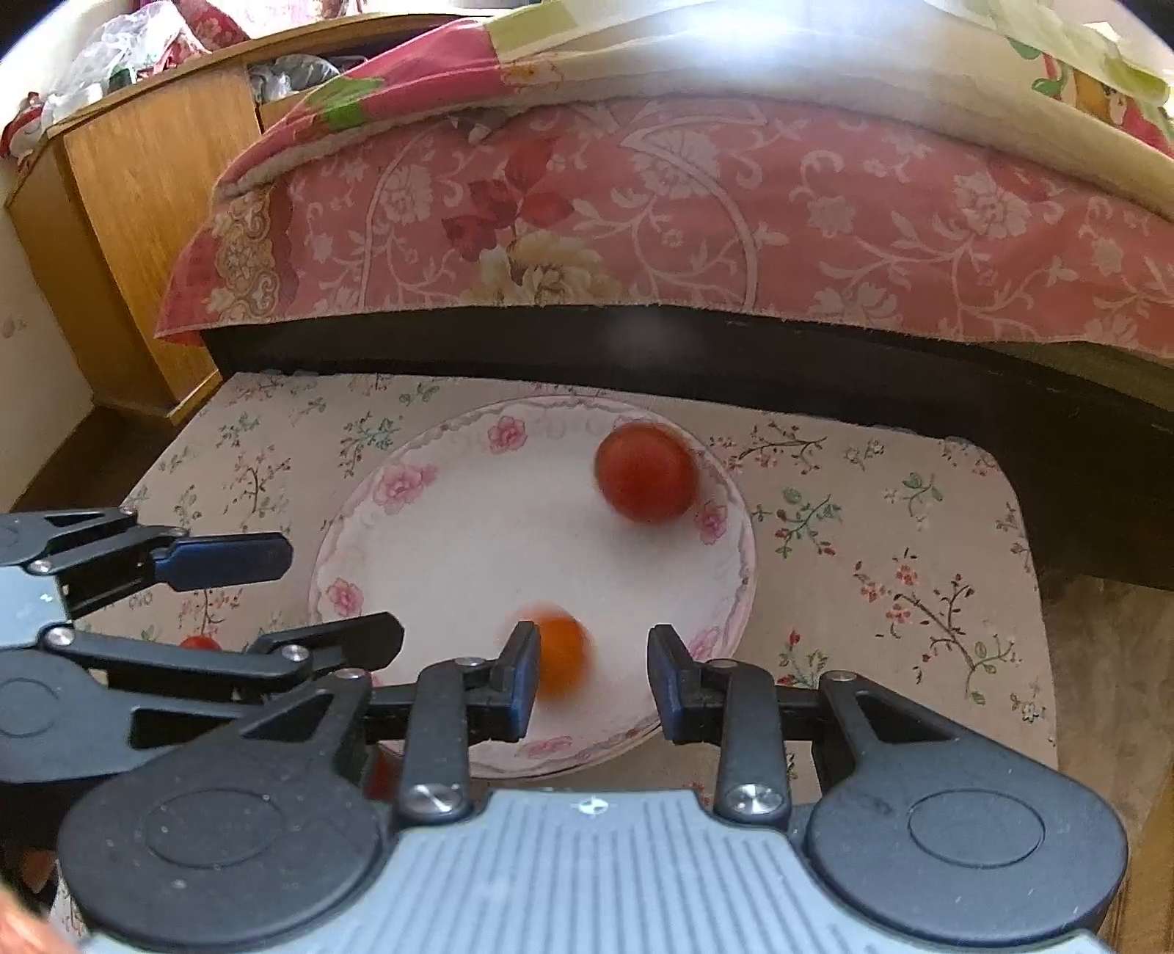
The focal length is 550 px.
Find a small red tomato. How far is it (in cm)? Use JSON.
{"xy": [646, 472], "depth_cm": 21.7}
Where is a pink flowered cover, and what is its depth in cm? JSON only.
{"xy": [756, 207], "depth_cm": 23.3}
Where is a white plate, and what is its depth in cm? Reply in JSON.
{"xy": [483, 521], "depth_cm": 25.7}
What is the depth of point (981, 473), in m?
0.24
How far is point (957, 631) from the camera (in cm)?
19.1
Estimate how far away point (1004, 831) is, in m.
0.04
